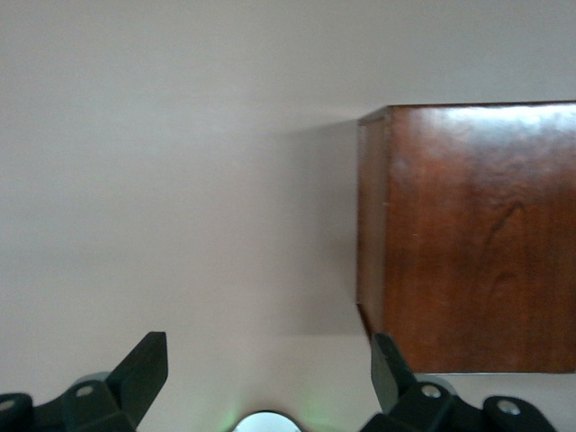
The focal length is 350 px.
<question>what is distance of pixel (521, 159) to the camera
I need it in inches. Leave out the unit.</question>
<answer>15.7</answer>
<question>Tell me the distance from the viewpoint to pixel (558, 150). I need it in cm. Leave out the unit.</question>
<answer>39.5</answer>
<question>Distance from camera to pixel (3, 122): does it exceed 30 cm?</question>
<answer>yes</answer>
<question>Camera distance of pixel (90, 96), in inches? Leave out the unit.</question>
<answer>23.7</answer>
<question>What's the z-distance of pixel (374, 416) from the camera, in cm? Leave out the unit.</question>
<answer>8.7</answer>
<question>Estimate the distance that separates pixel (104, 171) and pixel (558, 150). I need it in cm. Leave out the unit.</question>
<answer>68.5</answer>
